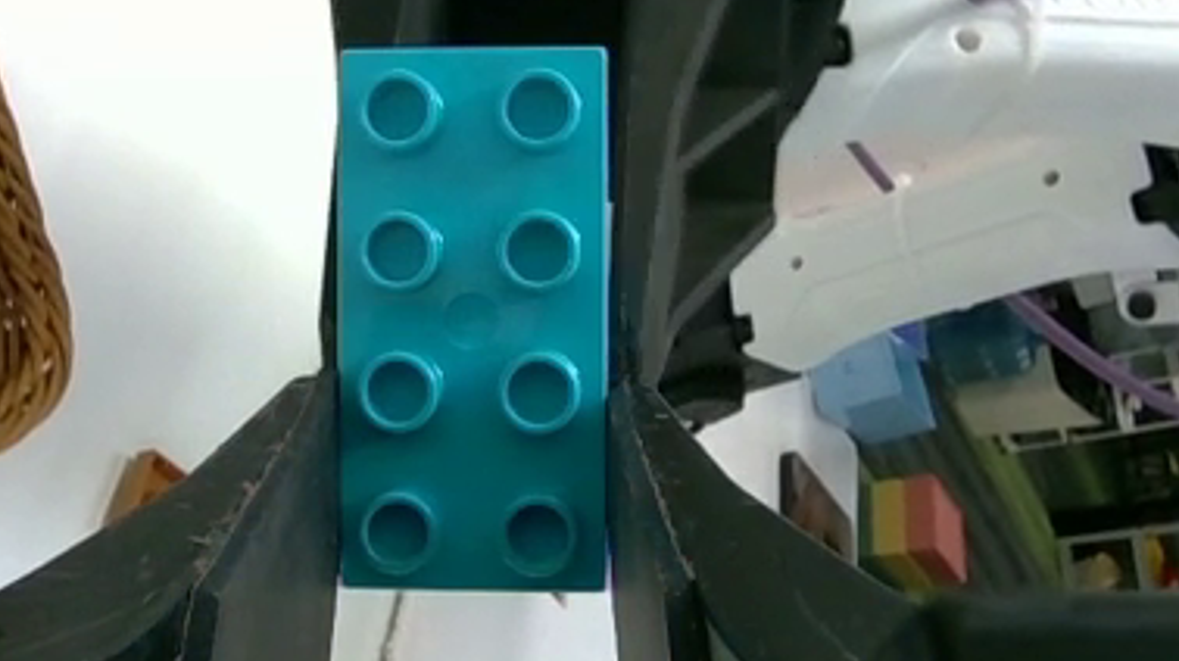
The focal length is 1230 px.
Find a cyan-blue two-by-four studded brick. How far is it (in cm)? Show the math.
Pixel: (472, 148)
Edges: (472, 51), (472, 587)
Size in the image = 587 - 51 = 536 px
Actual size ≈ 6.2 cm
Depth = focal length · actual size / size in the image = 1230 · 6.2 / 536 = 14.2 cm
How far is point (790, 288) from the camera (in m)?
0.539
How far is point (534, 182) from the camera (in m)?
0.141
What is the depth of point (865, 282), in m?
0.525
